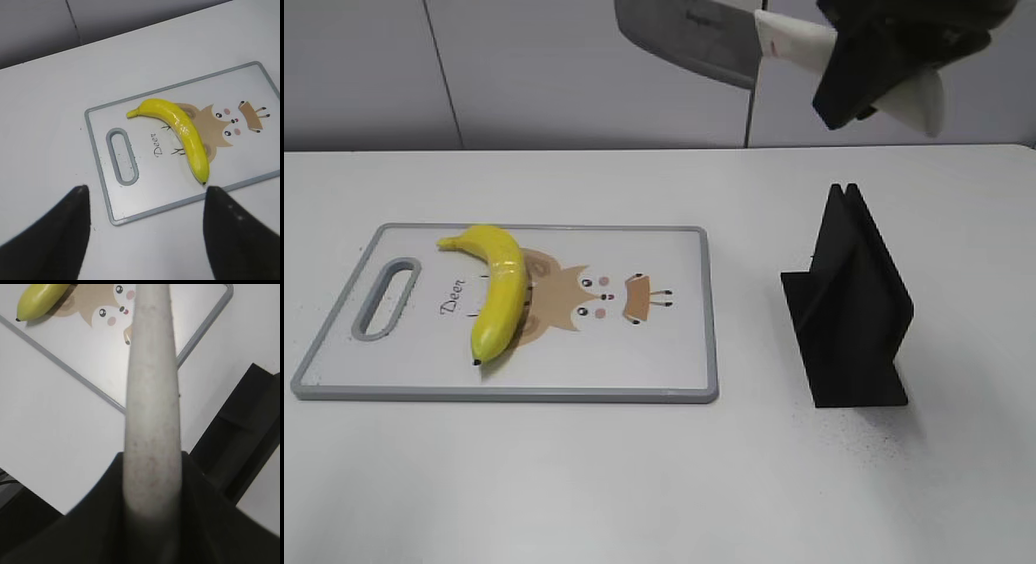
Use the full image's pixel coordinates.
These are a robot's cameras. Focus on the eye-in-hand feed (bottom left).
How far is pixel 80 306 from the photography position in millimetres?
393

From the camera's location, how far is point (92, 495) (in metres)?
0.086

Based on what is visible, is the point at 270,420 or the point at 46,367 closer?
the point at 270,420

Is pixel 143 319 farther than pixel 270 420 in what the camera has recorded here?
No

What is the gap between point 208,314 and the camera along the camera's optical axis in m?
0.362

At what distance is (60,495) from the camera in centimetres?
41.5

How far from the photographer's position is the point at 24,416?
1.372 ft

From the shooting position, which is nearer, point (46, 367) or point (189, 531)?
point (189, 531)

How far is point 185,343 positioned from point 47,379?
0.198 m

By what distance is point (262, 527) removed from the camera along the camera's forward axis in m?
0.068

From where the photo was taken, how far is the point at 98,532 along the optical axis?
0.223 feet

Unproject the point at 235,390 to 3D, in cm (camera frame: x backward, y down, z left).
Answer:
(-36.4, -4.4, -12.4)

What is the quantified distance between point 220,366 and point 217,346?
2.6cm

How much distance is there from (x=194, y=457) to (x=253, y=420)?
0.353 feet

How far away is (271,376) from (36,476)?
0.347 metres

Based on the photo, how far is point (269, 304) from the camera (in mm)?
354

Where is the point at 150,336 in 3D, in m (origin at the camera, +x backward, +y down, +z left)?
(-0.090, -0.028, -0.003)
